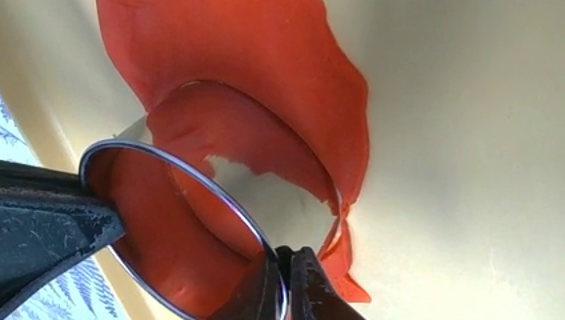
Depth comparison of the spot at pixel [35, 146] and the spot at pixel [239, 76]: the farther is the spot at pixel [35, 146].
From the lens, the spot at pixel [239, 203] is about 14.2 cm away.
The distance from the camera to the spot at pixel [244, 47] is 15.1 cm.
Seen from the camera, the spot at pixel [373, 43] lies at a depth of 13.1 cm.
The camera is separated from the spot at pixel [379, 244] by 16.8 cm.
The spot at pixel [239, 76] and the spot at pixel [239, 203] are 3.7 cm apart.
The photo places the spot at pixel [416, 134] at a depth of 13.9 cm.
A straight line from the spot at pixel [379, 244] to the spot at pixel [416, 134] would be 4.3 cm long.
